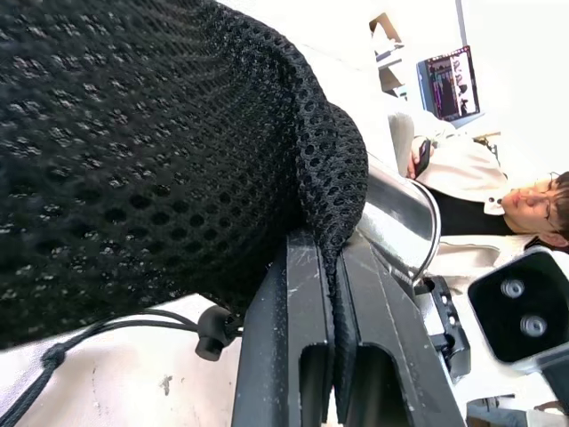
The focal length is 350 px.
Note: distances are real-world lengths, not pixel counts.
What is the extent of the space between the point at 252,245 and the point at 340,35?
0.46 meters

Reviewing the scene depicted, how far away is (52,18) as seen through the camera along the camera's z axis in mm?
62

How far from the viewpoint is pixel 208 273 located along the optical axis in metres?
0.07

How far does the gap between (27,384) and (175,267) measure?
9.7 cm

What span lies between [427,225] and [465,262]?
1.01 metres

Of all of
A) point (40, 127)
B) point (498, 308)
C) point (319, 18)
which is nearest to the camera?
point (40, 127)

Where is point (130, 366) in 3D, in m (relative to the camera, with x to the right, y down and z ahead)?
(-0.067, 0.066, 0.150)

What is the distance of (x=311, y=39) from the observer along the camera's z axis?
1.232 feet

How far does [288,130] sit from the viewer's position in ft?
0.32

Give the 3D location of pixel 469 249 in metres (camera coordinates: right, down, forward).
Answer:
(0.537, 0.100, 1.012)

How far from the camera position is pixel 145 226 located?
0.204 feet

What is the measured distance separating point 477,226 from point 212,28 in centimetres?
107.5

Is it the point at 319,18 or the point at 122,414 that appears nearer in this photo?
the point at 122,414

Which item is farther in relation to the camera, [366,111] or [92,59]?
[366,111]

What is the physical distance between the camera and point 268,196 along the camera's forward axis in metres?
0.09

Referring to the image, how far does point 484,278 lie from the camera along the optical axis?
0.15 meters

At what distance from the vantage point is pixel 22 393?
4.59 inches
